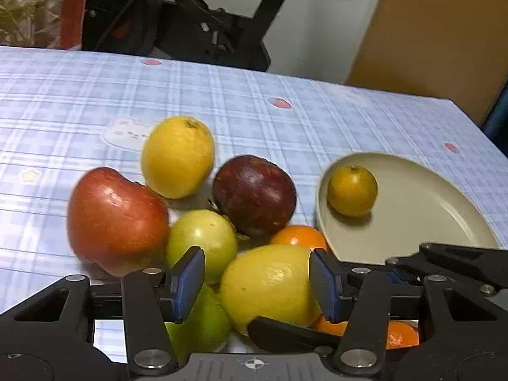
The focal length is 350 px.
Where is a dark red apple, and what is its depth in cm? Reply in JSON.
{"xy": [255, 193], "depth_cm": 20.6}
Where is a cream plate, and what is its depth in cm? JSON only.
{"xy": [440, 202], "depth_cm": 32.1}
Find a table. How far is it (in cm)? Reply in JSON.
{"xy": [3, 117], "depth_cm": 25.8}
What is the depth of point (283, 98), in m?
0.40
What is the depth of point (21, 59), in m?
0.34
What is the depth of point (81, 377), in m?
0.05
